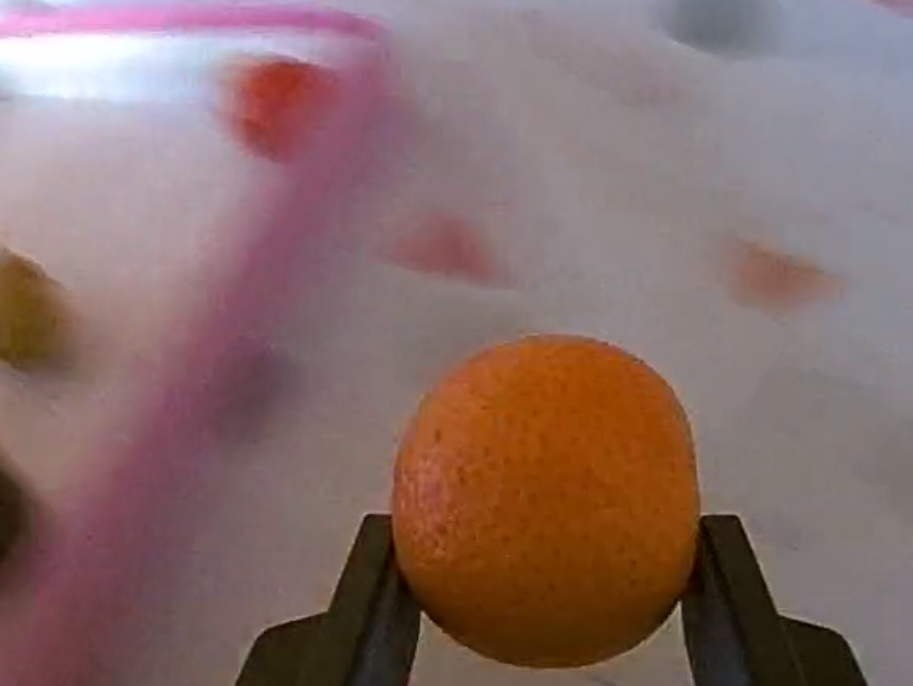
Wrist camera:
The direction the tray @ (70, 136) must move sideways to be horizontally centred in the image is right.
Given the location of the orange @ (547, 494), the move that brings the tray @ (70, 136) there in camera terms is 5.9 inches to the right, 2.6 inches down and 7.1 inches back.
